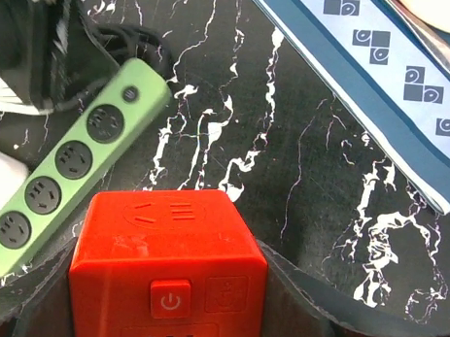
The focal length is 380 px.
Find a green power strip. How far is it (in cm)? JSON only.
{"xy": [134, 97], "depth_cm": 34.3}
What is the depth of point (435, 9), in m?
0.320
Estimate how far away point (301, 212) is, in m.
0.340
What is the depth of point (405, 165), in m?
0.322
